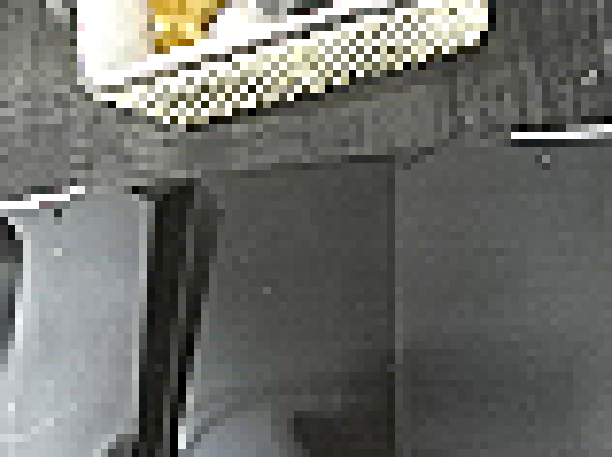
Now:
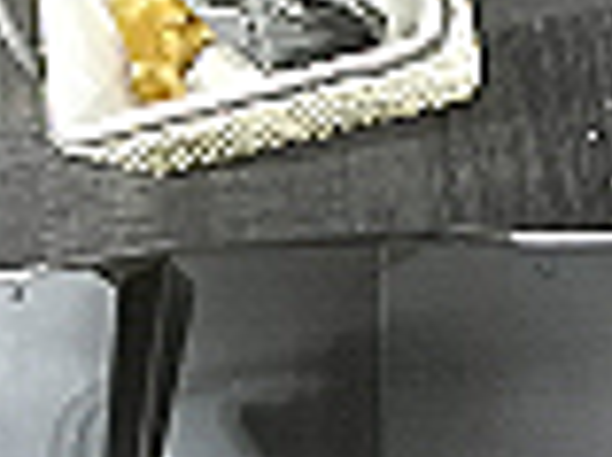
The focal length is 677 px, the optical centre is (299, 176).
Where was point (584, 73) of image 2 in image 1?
[584, 20]
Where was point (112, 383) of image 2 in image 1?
[149, 286]
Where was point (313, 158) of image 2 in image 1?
[328, 108]
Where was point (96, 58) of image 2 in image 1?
[123, 15]
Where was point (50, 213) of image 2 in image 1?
[75, 167]
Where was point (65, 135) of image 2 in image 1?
[96, 81]
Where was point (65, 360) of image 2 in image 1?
[105, 268]
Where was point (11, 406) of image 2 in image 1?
[55, 312]
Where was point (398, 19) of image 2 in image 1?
out of view
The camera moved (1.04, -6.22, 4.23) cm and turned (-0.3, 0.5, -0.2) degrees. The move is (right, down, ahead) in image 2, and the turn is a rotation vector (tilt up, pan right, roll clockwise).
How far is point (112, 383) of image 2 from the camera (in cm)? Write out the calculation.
Same point in image 1: (149, 286)
Lens distortion: small
Without the rotation = (149, 286) rotated by (0.3, -0.5, 0.2) degrees = (143, 282)
Parallax in y = 282 − 383 = -101 px
Pixels from centre = 282 − 176 = 106 px
Depth = (focal length × move down − pixels from centre × move ahead) / parallax = (677 × (-6.22) − 106 × 4.23) / (-101) = (-4210.94 − 448.38) / (-101) = -4659.32 / (-101) = 46.1 cm
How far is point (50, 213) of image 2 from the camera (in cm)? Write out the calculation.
Same point in image 1: (75, 167)
Lens distortion: small
Without the rotation = (75, 167) rotated by (0.3, -0.5, 0.2) degrees = (68, 163)
Parallax in y = 163 − 213 = -50 px
Pixels from centre = 163 − 176 = -13 px
Depth = (focal length × move down − pixels from centre × move ahead) / parallax = (677 × (-6.22) − (-13) × 4.23) / (-50) = (-4210.94 − (-54.99)) / (-50) = -4155.95 / (-50) = 83.1 cm
